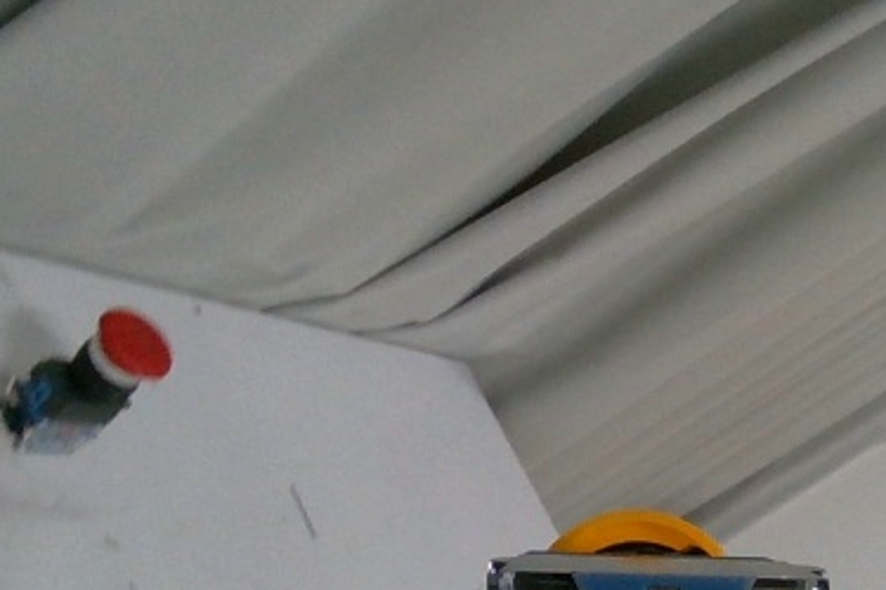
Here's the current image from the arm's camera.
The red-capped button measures 1 inch across.
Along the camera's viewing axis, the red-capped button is 17 inches out.
